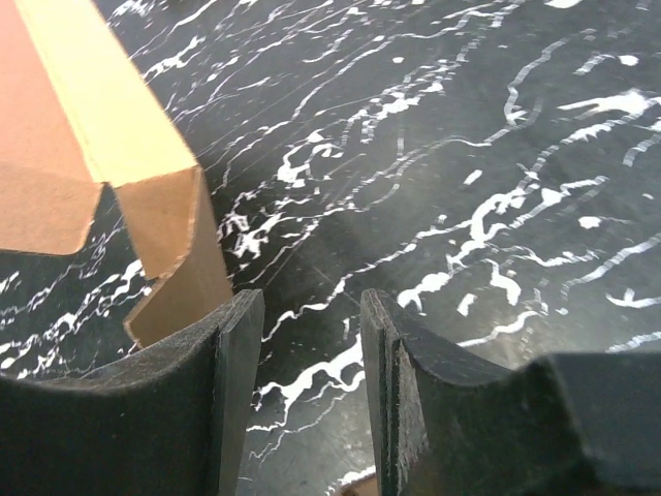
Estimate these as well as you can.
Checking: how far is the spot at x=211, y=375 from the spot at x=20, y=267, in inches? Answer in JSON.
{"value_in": 14.4}
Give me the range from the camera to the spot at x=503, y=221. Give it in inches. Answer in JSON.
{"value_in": 8.0}
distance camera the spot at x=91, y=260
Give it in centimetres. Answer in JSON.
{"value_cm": 32.5}
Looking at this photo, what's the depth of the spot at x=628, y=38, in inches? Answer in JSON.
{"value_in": 8.2}
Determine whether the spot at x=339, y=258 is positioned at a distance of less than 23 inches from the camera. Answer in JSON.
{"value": true}
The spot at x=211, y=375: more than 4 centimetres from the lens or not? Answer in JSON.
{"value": true}
